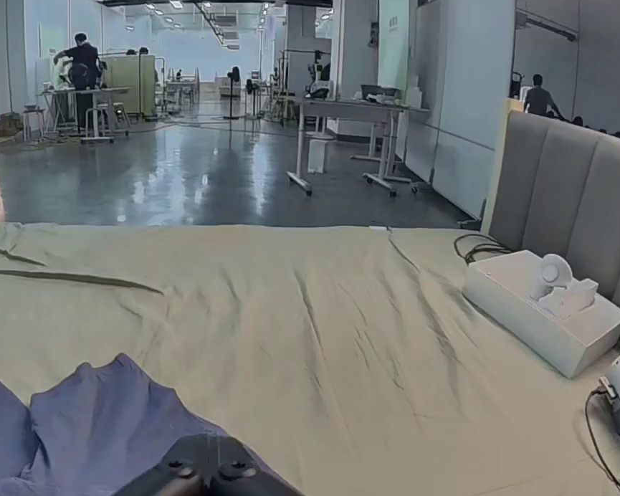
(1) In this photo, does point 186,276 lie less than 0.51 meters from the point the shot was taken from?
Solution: no
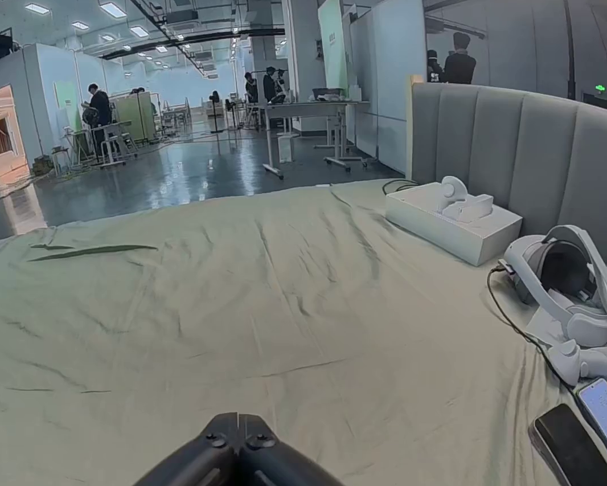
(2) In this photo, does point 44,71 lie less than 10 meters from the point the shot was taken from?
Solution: yes
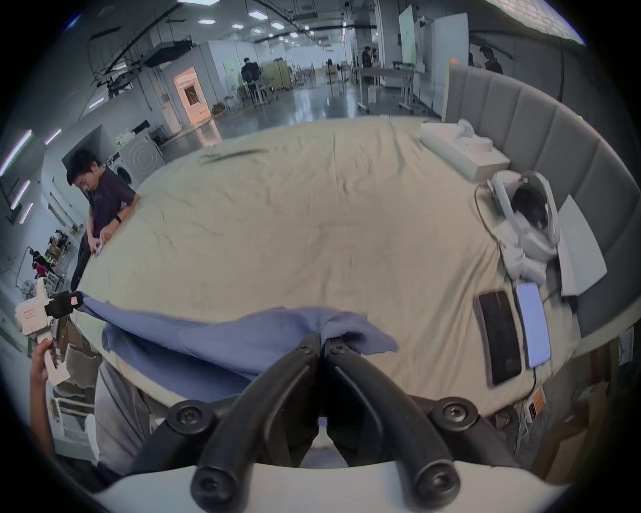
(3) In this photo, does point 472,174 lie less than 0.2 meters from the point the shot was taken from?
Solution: no
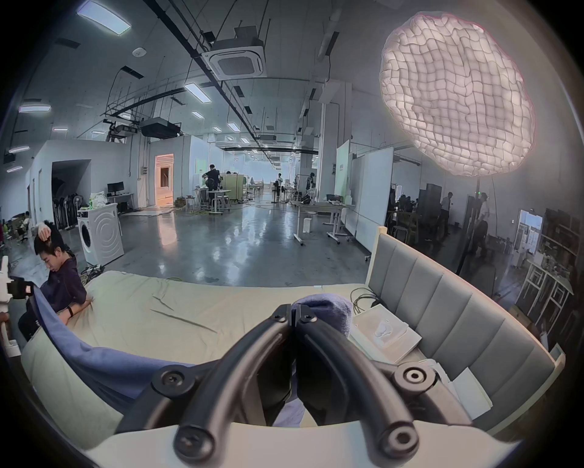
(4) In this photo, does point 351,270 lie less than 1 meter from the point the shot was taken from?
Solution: no
